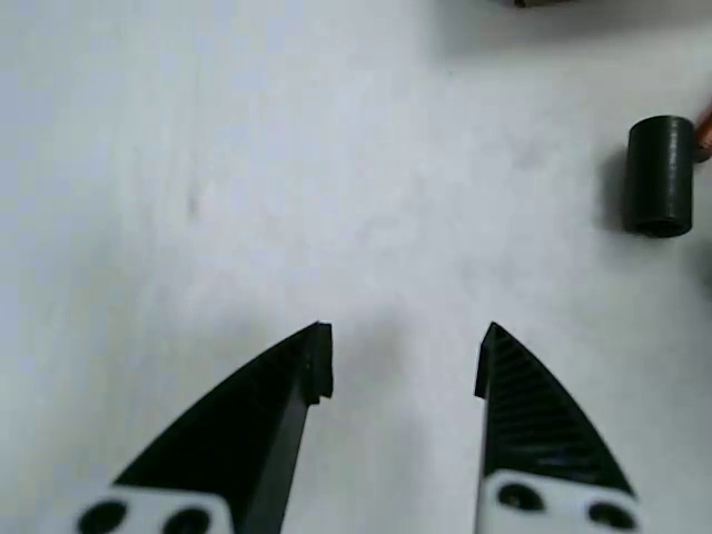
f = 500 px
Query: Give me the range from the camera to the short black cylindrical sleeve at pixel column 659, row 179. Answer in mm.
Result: About 146 millimeters
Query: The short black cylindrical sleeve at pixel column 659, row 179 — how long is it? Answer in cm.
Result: About 3.6 centimeters
